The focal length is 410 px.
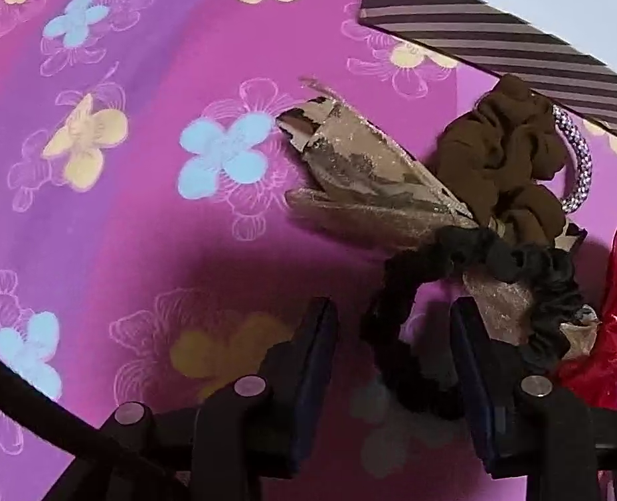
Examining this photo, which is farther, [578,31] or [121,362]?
[578,31]

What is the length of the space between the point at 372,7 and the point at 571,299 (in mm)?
147

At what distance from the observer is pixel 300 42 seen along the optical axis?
0.545 ft

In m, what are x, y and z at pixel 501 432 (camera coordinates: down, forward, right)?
(0.037, 0.067, 0.035)

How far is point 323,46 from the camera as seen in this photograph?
6.54 inches

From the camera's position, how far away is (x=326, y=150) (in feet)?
0.340

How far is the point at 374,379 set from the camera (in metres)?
0.127

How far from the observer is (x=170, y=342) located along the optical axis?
0.420ft

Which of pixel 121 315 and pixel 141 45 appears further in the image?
pixel 141 45

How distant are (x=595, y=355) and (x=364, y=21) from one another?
0.567 feet

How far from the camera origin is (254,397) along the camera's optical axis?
8.1cm

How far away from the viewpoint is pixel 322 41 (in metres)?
0.167

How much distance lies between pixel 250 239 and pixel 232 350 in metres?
0.038

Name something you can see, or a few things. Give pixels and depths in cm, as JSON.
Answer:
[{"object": "striped box", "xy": [503, 39], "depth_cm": 14.4}]

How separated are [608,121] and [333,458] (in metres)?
0.197

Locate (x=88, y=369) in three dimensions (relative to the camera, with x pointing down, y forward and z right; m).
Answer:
(0.042, 0.123, -0.078)

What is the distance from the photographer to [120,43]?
0.160 m

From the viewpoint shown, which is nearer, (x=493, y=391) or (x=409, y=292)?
(x=493, y=391)
